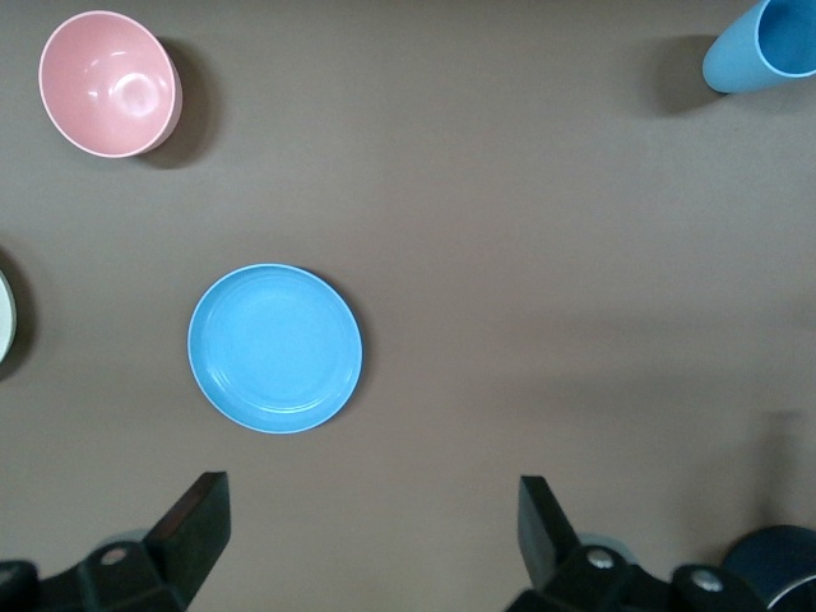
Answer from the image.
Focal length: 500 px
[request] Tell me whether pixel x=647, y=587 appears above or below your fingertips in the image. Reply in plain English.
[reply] In the image, pixel x=647, y=587 is below the fingertips.
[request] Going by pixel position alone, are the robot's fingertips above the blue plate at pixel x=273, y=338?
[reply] No.
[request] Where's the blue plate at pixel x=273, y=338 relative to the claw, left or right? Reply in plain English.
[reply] left
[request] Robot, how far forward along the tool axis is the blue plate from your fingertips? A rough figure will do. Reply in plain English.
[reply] It's 41 centimetres.
